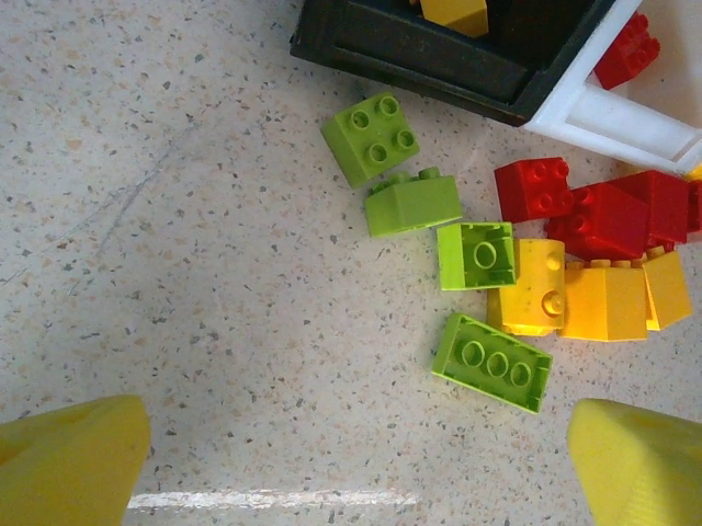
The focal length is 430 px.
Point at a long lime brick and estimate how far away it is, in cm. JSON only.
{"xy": [491, 362], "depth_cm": 21.6}
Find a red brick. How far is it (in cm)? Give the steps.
Pixel: (534, 185)
Edge pixels: (498, 194), (567, 184)
Apparent span = √((567 − 498)² + (194 − 184)²) = 70 px
True span ≈ 3.5 cm
Distance from the camera = focal length × true span / apparent span = 430 × 3.5 / 70 = 21.5 cm
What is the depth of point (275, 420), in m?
0.182
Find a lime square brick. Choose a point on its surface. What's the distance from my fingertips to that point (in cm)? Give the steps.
Where the fingertips would meet: at (356, 419), depth ≈ 9.3 cm
Lime square brick: at (373, 137), depth ≈ 18.8 cm
Forward = object depth − fingertip depth = 18.8 − 9.3 = 9.5 cm
Right of the fingertips ≈ 0.9 cm
Down from the fingertips ≈ -8.9 cm
Total distance = √(forward² + right² + down²) = √(9.5² + 0.9² + (-8.9)²) = 13.0 cm
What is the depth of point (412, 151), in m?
0.195
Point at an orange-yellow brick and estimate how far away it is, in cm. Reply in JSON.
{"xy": [602, 302], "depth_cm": 21.9}
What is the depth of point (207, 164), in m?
0.179
